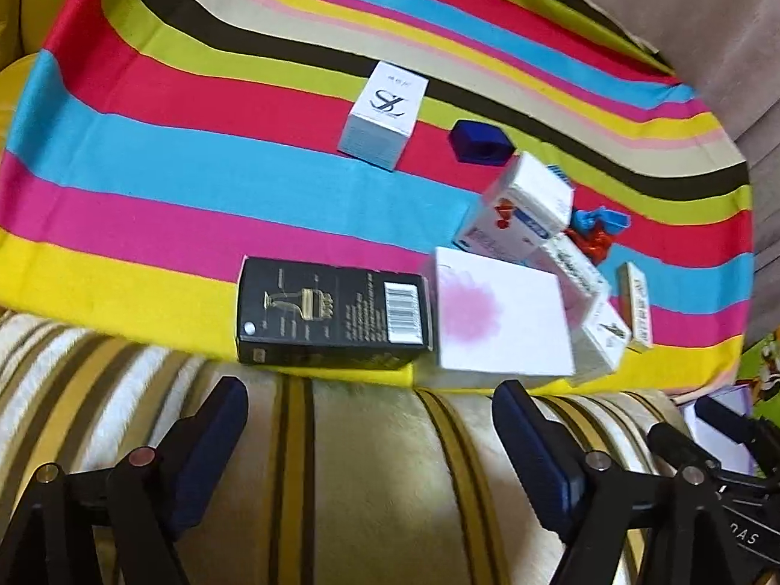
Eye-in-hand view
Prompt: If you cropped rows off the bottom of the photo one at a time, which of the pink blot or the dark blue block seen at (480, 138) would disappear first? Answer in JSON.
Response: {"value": "the pink blot"}

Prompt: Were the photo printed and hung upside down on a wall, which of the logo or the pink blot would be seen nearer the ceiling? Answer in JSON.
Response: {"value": "the pink blot"}

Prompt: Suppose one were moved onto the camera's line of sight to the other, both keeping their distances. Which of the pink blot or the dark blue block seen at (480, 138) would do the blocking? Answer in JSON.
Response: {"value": "the pink blot"}

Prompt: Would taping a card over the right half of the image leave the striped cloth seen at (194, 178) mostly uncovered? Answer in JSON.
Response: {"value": "yes"}

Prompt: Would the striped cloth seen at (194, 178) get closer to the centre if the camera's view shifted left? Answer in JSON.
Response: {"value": "yes"}

